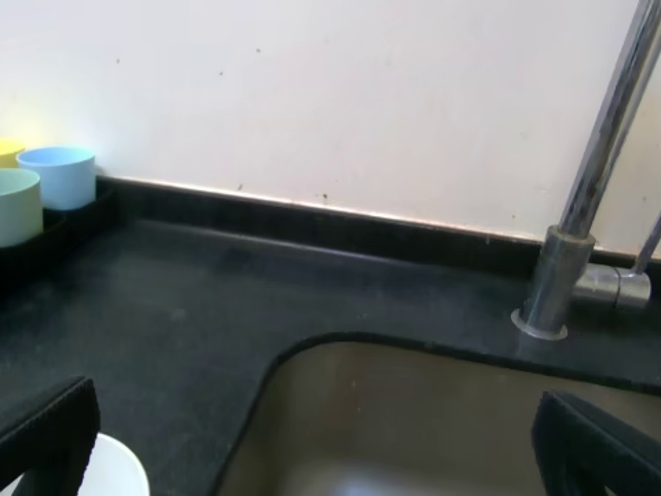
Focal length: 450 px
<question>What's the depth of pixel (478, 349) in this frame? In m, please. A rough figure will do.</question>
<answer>0.37 metres</answer>
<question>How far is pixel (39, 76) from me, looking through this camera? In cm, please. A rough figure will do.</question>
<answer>50 centimetres</answer>
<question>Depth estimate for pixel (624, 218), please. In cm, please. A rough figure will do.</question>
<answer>46 centimetres</answer>
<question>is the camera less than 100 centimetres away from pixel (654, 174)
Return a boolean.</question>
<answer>True</answer>
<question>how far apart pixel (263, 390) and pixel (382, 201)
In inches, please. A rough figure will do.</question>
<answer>10 inches</answer>
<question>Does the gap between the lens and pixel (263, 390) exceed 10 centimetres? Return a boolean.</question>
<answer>True</answer>
